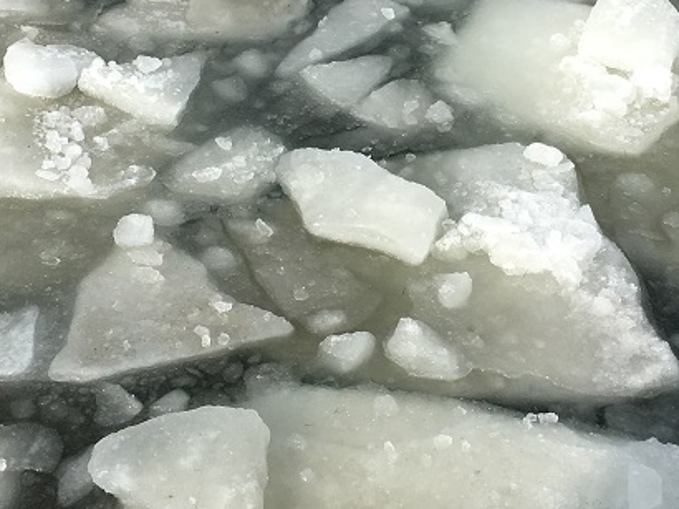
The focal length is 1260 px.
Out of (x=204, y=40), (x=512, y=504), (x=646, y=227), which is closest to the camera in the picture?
(x=512, y=504)

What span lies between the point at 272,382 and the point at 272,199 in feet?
1.36

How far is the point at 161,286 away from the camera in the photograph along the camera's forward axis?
2.01 m

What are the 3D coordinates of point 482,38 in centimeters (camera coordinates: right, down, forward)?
(30, -44, 256)

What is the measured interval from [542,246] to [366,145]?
0.43 meters

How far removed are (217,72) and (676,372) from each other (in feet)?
3.55

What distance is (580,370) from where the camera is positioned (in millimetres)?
1892

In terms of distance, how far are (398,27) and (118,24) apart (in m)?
0.58

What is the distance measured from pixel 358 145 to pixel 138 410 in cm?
70

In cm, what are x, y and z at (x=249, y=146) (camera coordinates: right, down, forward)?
(-16, -20, 228)

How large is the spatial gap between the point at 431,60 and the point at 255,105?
0.38 m

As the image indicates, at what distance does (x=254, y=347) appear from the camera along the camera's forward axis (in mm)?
1937

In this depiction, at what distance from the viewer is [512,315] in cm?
196

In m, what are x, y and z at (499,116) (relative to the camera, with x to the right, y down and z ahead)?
(0.30, -0.26, 2.36)

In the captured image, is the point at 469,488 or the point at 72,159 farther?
the point at 72,159

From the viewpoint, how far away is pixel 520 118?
2352 mm

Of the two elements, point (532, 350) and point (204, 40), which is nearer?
point (532, 350)

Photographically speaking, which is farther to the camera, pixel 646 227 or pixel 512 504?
pixel 646 227

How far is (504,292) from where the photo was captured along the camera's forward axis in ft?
6.58

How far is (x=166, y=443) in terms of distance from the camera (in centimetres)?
173

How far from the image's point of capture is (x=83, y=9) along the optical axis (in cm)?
263

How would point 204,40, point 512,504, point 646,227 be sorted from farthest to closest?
point 204,40 → point 646,227 → point 512,504

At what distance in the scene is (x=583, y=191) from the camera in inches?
86.9
